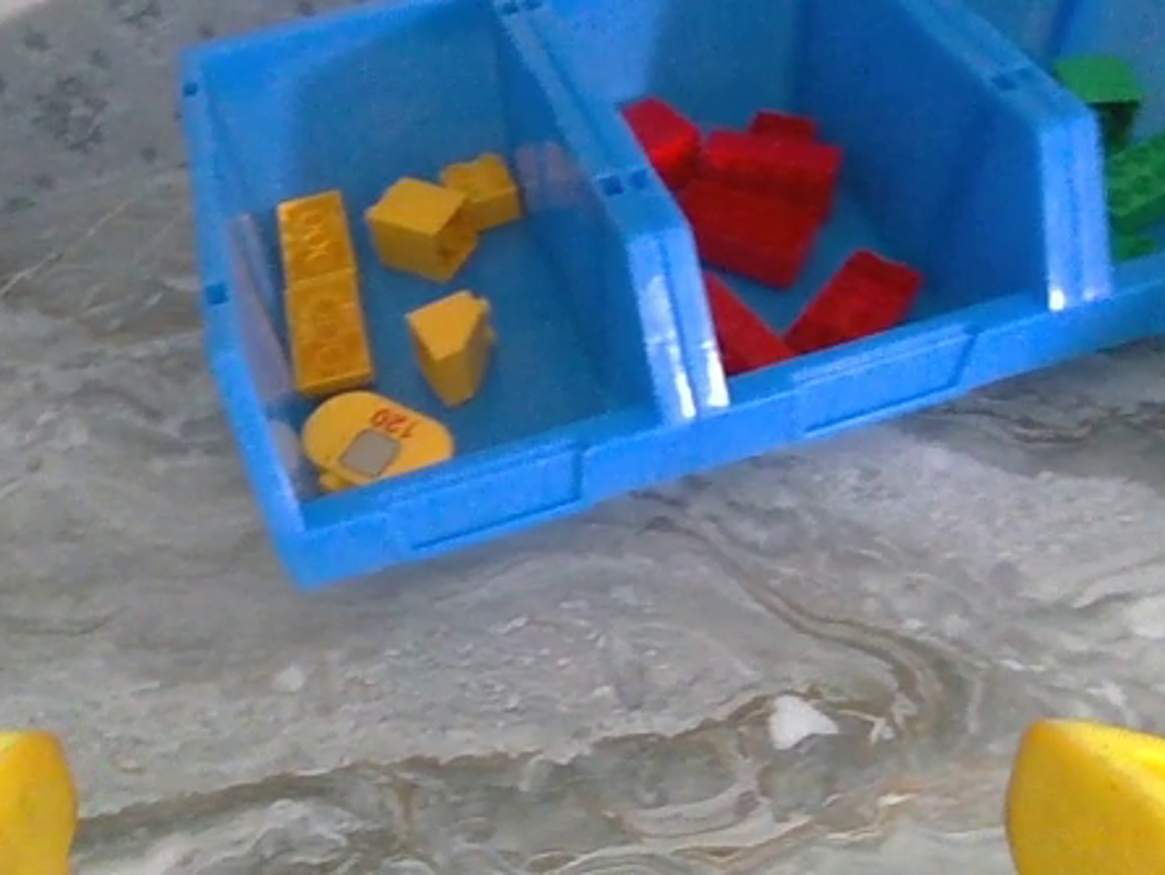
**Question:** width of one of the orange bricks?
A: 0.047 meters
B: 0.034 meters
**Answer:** B

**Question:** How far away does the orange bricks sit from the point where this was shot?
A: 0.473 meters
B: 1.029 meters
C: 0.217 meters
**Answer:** A

